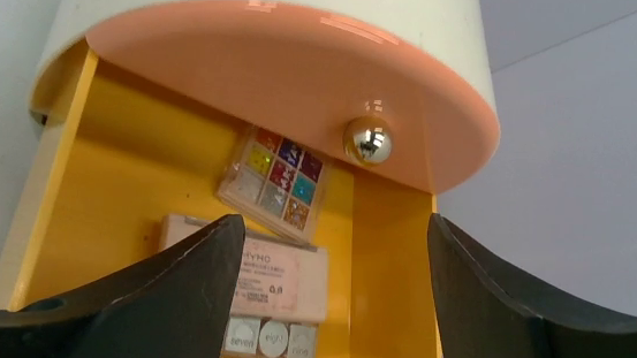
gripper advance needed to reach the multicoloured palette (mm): 96
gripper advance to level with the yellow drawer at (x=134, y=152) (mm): 74
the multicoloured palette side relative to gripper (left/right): left
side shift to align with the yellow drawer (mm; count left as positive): 108
